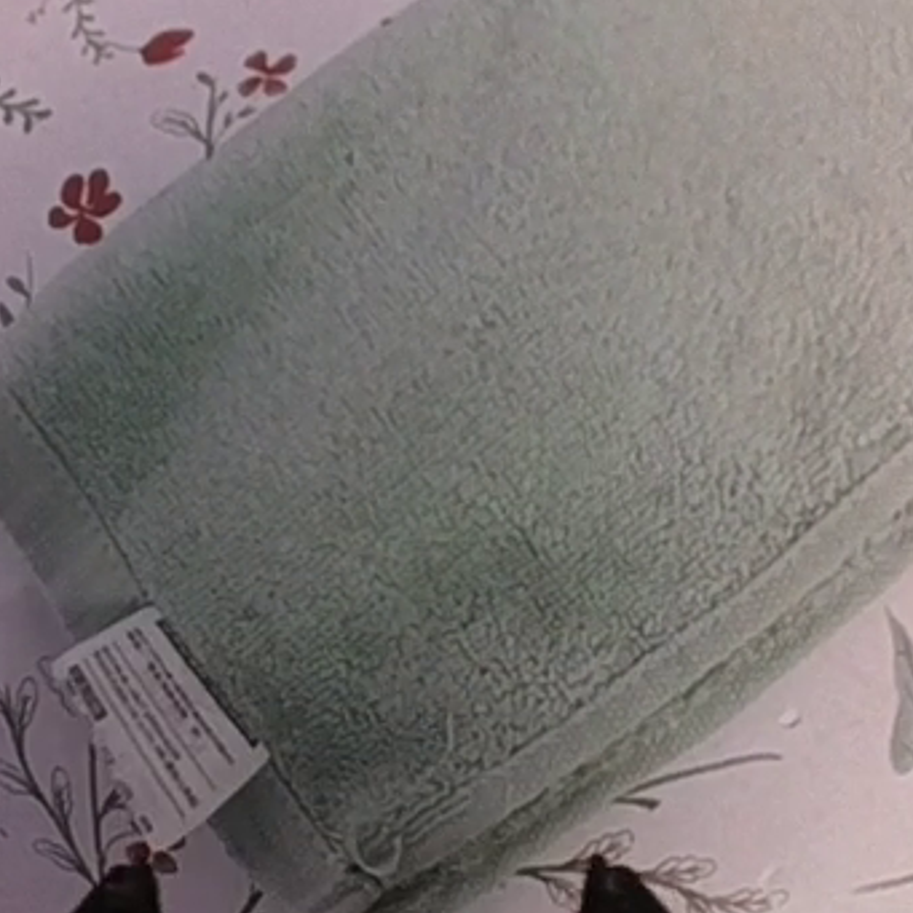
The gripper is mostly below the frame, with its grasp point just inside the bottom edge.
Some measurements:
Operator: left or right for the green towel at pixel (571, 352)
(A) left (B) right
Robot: B
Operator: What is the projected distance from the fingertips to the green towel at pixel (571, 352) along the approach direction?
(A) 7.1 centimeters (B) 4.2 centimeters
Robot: A
